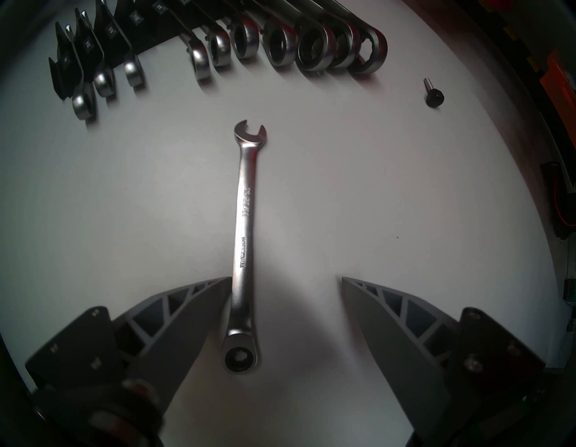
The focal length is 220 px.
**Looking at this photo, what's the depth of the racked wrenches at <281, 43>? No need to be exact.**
Approximately 14cm.

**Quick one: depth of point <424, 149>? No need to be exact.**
Approximately 16cm.

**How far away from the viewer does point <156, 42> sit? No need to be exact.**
Approximately 13cm.

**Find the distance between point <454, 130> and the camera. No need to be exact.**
Approximately 17cm.

